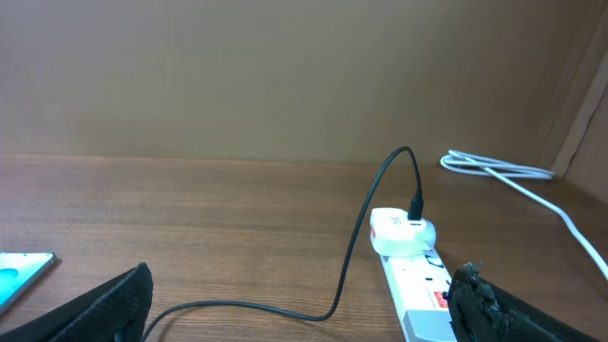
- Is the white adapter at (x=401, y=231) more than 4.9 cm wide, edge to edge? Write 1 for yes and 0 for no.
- 1
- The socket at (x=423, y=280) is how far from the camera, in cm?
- 31.7 cm.
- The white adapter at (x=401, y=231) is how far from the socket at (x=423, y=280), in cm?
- 5.5 cm.
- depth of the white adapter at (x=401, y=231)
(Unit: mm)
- 344 mm.
